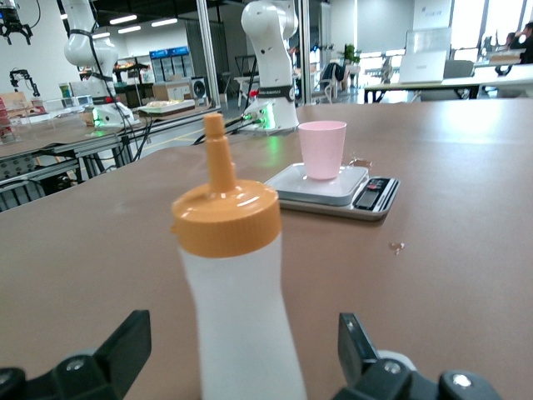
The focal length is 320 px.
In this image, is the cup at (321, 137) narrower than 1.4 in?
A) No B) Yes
A
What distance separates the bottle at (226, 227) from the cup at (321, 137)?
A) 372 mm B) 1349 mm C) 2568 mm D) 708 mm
A
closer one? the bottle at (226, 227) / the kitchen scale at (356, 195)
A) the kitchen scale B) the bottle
B
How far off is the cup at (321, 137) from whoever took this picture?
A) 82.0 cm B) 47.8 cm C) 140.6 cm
B
